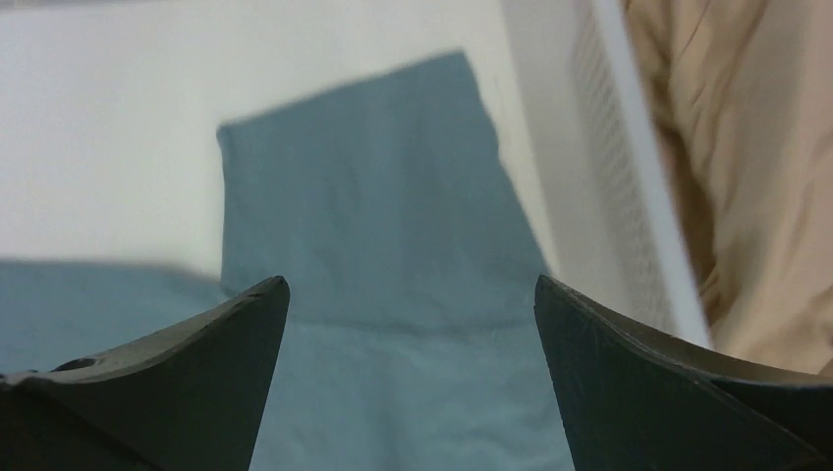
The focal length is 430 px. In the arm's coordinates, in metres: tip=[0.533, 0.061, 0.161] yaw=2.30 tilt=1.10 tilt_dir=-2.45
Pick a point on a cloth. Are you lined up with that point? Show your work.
Cloth: pixel (733, 56)
Spot straight below the gripper: (398, 307)
Error right in the image ≈ 0.155 m
Error up in the image ≈ 0.111 m
Image right, in the arm's axes = (cos(yaw), sin(yaw)) = (cos(2.30), sin(2.30)) = (-0.666, 0.746)
Image up, in the arm's axes = (-sin(yaw), cos(yaw)) = (-0.746, -0.666)
Move = error right × image right + error up × image up = 0.155 × (-0.666, 0.746) + 0.111 × (-0.746, -0.666) = (-0.186, 0.042) m
New position = tip + move = (0.533, 0.061) + (-0.186, 0.042) = (0.347, 0.103) m
Distance to move = √((-0.186)² + 0.042²) = 0.191 m
Lined up (within 0.02 m)? 0.191 ≥ 0.02, so no
